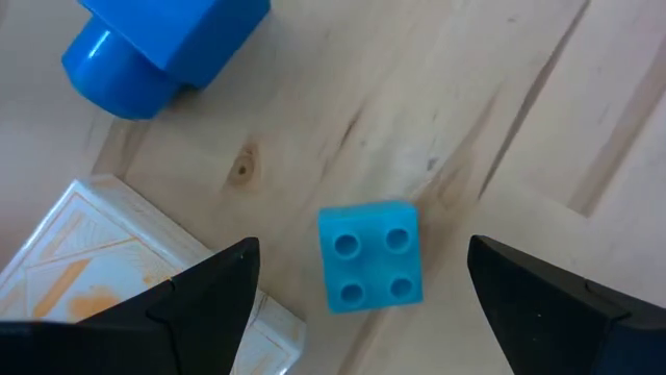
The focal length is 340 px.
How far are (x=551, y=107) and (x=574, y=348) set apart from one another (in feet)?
0.300

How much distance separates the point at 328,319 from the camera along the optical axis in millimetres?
131

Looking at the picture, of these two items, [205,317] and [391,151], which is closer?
[205,317]

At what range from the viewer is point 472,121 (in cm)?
12.4

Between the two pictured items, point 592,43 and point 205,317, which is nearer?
point 205,317

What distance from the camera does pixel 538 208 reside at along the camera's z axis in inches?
5.10

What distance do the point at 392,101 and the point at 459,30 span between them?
0.034 m

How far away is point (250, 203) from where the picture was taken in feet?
0.405

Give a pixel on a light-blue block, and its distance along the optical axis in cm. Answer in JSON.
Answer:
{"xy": [369, 256], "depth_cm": 10.8}

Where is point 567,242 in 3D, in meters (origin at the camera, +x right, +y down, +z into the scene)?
(0.092, 0.020, 0.132)

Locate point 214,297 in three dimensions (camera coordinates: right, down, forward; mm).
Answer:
(-27, 24, 75)

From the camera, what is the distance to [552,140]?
0.414 ft

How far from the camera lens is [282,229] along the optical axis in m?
0.125

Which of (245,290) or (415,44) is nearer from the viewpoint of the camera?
(245,290)

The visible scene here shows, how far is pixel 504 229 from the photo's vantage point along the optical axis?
0.130 metres

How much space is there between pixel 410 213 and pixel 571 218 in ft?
0.239

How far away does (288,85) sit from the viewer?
0.119m
